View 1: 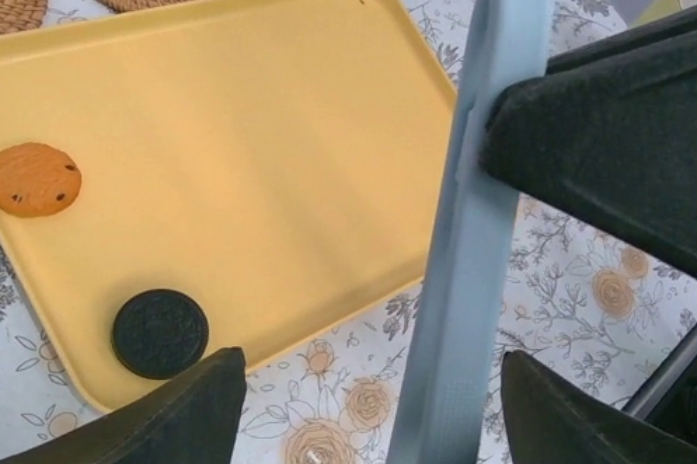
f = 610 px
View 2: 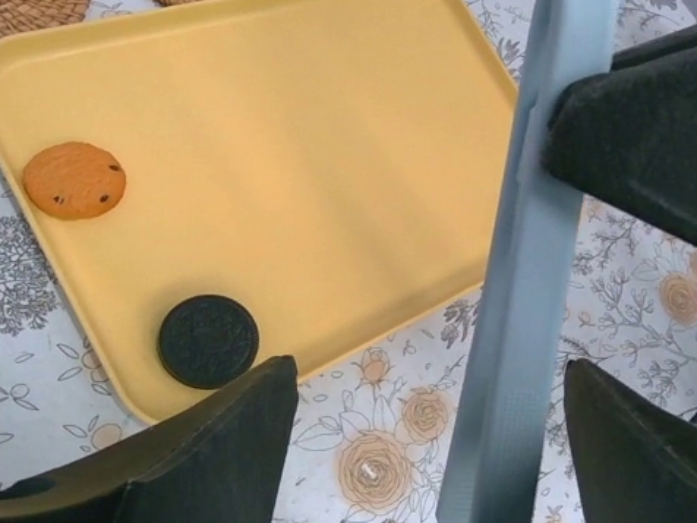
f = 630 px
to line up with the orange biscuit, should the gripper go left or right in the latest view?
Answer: Left.
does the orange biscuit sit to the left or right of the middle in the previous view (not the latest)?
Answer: Left.
